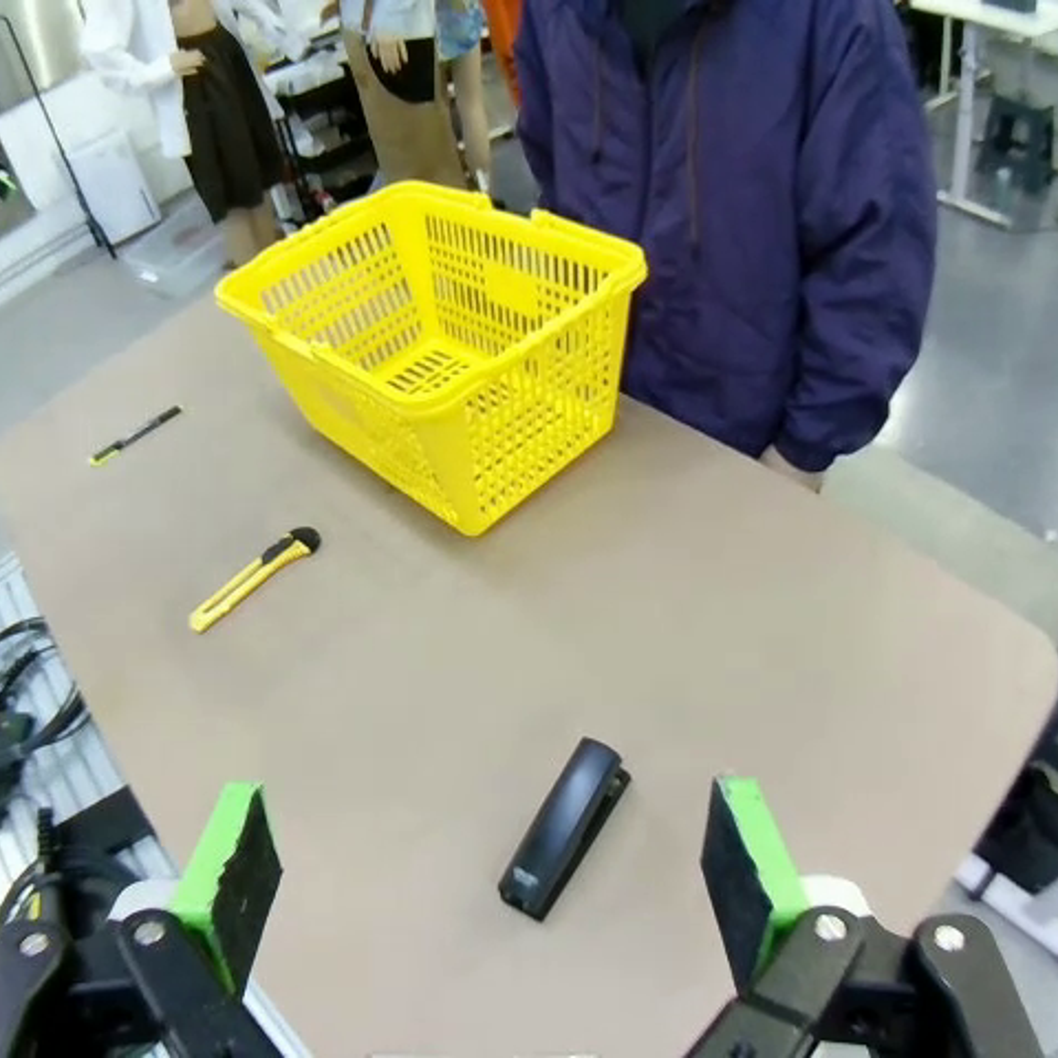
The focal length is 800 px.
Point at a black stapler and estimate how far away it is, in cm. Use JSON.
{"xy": [594, 781], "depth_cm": 48.0}
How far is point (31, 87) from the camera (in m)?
3.17
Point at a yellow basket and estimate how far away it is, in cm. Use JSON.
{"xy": [441, 329], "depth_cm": 90.0}
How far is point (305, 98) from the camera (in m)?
2.86
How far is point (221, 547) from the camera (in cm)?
76.2
